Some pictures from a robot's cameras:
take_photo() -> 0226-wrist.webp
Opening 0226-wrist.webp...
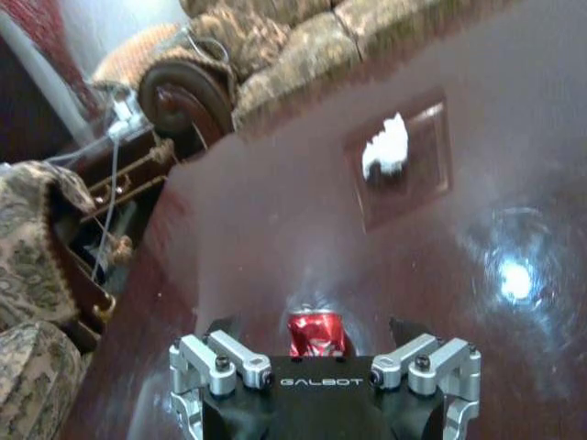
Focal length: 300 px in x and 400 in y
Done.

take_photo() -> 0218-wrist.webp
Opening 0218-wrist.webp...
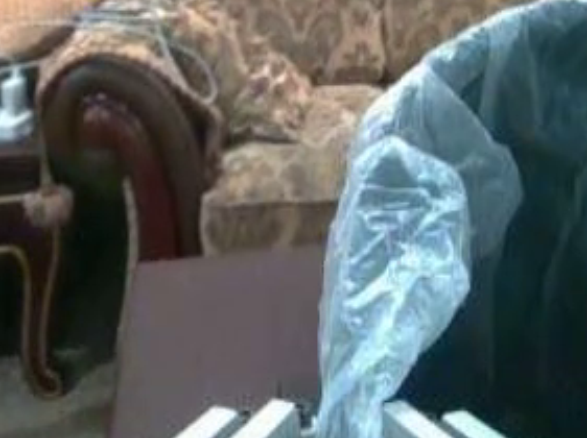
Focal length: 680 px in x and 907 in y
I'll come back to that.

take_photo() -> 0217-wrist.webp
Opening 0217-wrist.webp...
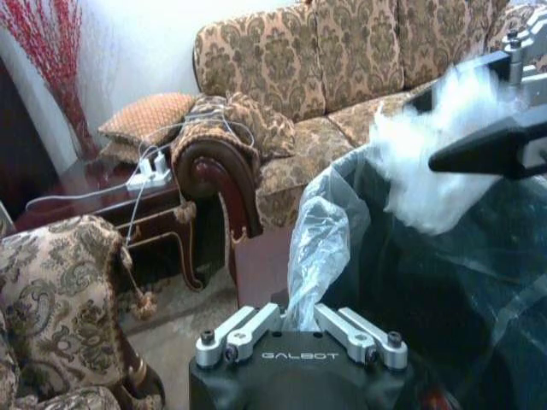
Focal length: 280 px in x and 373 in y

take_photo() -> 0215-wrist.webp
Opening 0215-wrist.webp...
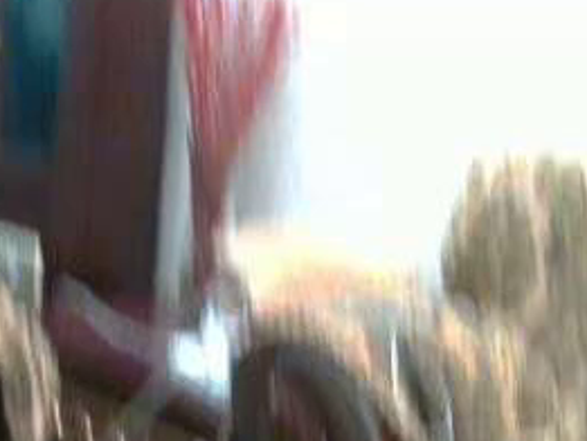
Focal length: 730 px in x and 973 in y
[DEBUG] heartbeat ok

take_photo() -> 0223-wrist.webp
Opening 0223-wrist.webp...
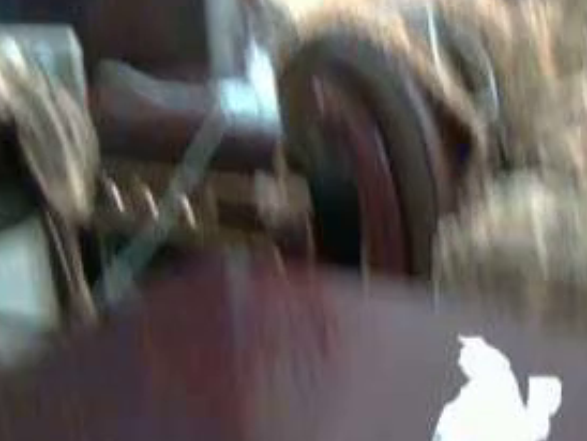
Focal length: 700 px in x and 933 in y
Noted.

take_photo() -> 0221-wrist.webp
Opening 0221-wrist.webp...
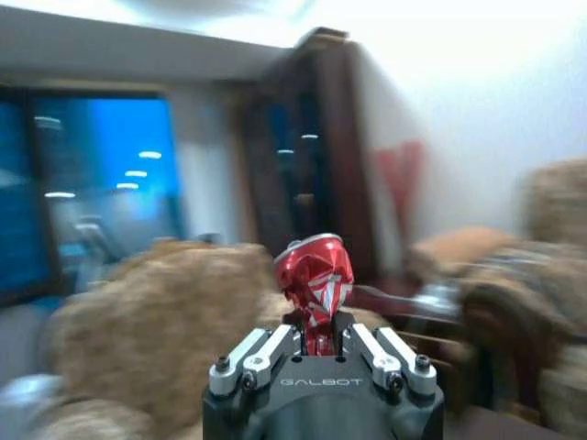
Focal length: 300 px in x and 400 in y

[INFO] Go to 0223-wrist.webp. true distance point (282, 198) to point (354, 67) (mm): 237
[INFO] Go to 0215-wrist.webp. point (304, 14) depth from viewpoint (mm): 2288
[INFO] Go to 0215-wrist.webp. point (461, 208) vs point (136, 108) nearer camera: point (461, 208)
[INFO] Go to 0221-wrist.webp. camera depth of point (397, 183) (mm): 1988
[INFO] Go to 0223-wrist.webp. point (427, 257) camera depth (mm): 1104
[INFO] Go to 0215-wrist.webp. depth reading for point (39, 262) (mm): 2096
